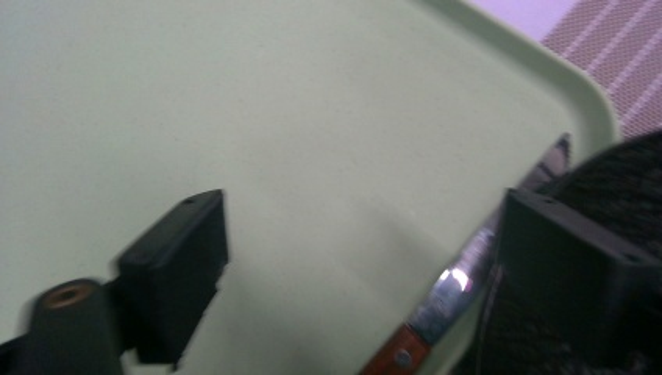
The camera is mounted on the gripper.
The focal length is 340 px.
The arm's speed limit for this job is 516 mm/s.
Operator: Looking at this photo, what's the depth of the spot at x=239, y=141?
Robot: 6.4 inches.
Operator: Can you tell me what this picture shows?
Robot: A black two-fingered gripper hovers over a pale green tray holding a knife with a wooden handle, with a dark, rough-textured object at the right edge.
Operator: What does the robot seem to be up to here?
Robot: It may be getting ready to pick something up from the tray, though the exact task isn't clear.
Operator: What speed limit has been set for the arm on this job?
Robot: The arm's speed limit is 516 mm/s.
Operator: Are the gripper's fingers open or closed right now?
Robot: They are open.
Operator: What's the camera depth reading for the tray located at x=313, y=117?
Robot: 6.4 inches.
